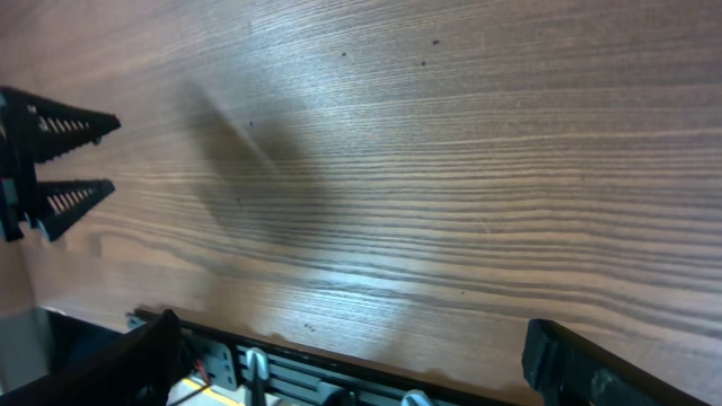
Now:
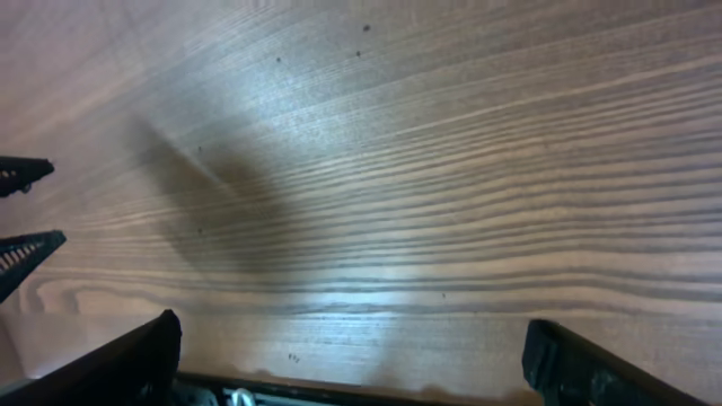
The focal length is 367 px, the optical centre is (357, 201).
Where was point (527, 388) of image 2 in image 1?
[526, 386]
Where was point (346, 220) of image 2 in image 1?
[383, 212]
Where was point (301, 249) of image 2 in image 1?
[335, 231]
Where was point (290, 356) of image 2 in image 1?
[306, 326]
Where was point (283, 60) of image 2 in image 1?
[349, 56]
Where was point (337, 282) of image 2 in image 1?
[364, 266]
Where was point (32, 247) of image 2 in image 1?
[84, 192]
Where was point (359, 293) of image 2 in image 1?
[383, 279]
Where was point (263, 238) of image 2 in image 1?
[299, 216]
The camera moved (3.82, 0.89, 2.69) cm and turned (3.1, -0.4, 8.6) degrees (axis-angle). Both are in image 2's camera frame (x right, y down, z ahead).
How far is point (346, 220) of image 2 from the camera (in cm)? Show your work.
Match in image 1: (383, 212)
Lens distortion: small
With the camera's turn undone = (383, 212) rotated by (-3.1, 0.4, -8.6) degrees = (388, 228)
Shift in x = 388 − 346 = 42 px
Pixels from centre = 388 − 357 = 31 px
Depth = (focal length × move right − pixels from centre × move ahead) / shift = (367 × 3.82 − 31 × 2.69) / 42 = (1401.94 − 83.39) / 42 = 1318.55 / 42 = 31.4 cm
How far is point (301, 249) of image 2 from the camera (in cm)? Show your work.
Match in image 1: (335, 231)
Lens distortion: small
With the camera's turn undone = (335, 231) rotated by (-3.1, 0.4, -8.6) degrees = (344, 254)
Shift in x = 344 − 301 = 43 px
Pixels from centre = 344 − 357 = -13 px
Depth = (focal length × move right − pixels from centre × move ahead) / shift = (367 × 3.82 − (-13) × 2.69) / 43 = (1401.94 − (-34.97)) / 43 = 1436.91 / 43 = 33.4 cm
